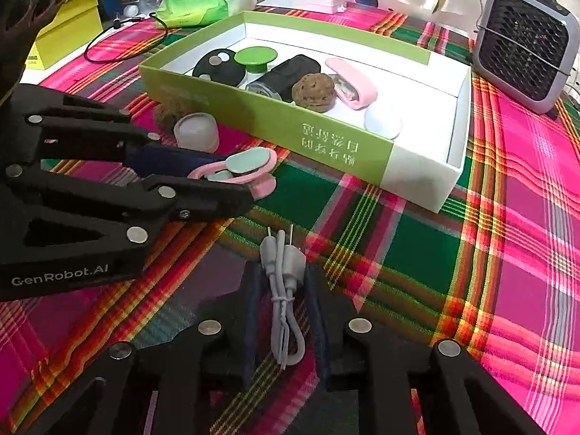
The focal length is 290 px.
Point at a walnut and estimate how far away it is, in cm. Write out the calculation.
Position in the image: (315, 89)
Opposite edges: (294, 84), (335, 97)
Span in pixels = √((335 − 294)² + (97 − 84)²) = 43 px
Physical span ≈ 2.9 cm
Distance from the camera = focal length × physical span / span in pixels = 290 × 2.9 / 43 = 19.6 cm
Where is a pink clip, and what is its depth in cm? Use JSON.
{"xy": [365, 91], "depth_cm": 19.3}
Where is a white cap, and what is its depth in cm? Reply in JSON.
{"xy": [195, 132], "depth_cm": 16.9}
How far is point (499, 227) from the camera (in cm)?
13.9
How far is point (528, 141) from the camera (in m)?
0.192
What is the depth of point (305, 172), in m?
0.169
